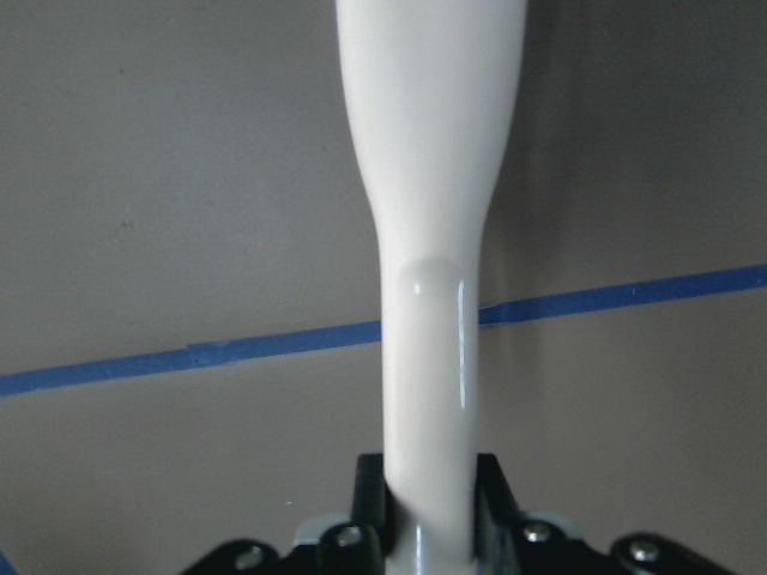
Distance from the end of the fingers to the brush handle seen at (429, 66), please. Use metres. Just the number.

0.114

